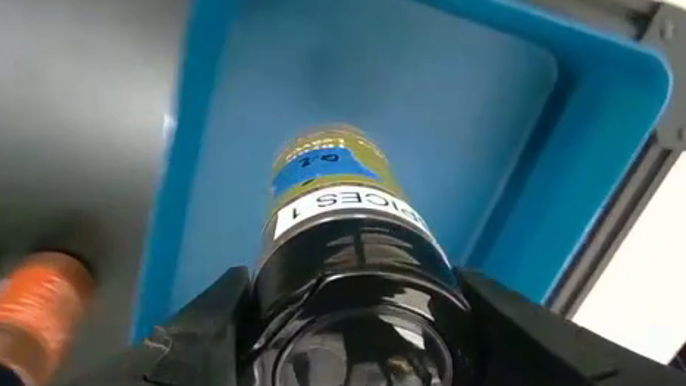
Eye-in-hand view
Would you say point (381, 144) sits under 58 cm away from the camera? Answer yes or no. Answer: Yes
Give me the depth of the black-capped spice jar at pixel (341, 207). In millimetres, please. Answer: 102 mm, roughly.
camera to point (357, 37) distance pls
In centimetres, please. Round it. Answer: Roughly 24 cm.
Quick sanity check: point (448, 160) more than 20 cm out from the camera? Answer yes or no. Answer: Yes
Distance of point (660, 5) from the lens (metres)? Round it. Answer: About 0.24 m from the camera.
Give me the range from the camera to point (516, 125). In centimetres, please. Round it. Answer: About 26 cm from the camera.
